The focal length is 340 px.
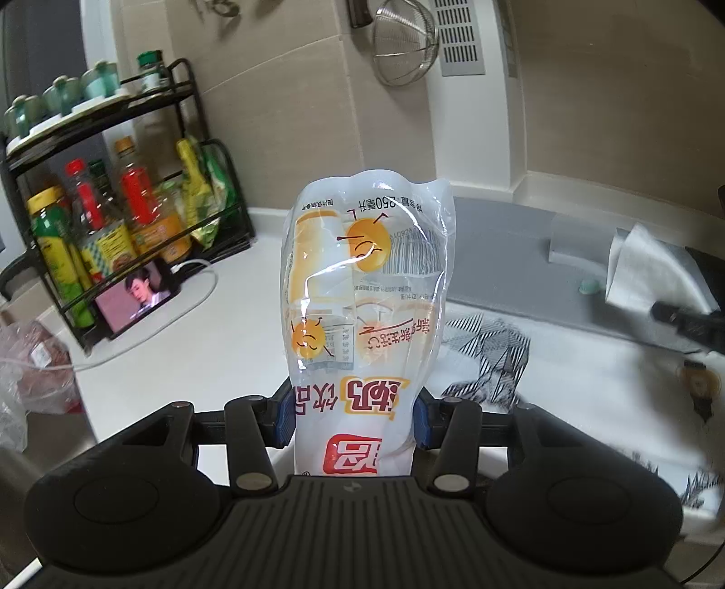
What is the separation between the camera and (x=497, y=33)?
1.255ft

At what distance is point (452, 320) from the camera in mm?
344

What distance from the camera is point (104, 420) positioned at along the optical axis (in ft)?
1.010

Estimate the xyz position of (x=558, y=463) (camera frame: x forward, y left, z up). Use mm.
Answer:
(58, -45, -36)

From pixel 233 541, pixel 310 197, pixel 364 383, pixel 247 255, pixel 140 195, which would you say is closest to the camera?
pixel 233 541

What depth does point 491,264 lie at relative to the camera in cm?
42.4

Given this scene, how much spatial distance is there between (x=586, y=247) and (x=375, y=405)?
0.420 meters

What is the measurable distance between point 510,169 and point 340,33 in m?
0.367

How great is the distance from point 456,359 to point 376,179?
19.9cm

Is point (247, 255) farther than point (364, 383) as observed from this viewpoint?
Yes

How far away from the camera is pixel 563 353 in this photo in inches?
10.91

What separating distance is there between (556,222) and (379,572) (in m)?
0.442

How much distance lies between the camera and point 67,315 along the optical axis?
0.400m

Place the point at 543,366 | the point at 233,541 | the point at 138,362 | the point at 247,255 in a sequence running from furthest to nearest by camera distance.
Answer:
the point at 247,255
the point at 138,362
the point at 543,366
the point at 233,541

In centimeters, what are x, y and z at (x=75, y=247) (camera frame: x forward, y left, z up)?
(40.1, 45.8, 8.9)

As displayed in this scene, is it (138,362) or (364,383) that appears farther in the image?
(138,362)

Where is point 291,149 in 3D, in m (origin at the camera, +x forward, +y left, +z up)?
(0.499, 0.105, 0.247)

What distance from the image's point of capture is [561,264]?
40.3 centimetres

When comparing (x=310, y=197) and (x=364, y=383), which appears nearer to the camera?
(x=364, y=383)

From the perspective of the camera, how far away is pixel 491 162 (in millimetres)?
531

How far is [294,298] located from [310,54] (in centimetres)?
42.0

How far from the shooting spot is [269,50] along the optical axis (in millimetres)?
402

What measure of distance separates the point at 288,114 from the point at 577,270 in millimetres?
482
